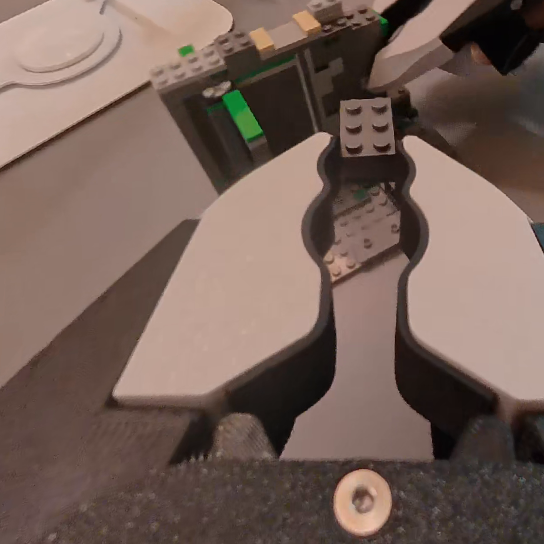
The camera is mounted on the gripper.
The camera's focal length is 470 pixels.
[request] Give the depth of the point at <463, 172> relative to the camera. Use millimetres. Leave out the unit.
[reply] 100
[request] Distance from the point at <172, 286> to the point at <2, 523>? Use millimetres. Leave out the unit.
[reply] 34
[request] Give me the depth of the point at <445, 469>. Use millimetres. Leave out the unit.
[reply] 54
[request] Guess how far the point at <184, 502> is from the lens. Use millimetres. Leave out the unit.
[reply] 57
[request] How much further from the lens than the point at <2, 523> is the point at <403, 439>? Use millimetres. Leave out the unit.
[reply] 138
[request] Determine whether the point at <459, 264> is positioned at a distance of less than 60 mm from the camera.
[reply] No.
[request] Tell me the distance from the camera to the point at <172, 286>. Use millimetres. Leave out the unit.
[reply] 86
